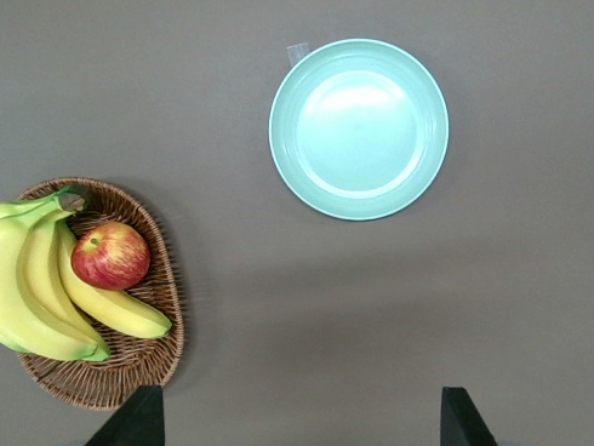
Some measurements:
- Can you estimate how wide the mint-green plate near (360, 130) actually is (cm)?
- around 19.8 cm
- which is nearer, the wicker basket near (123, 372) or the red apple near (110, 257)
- the red apple
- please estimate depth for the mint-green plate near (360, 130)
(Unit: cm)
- around 53.2 cm
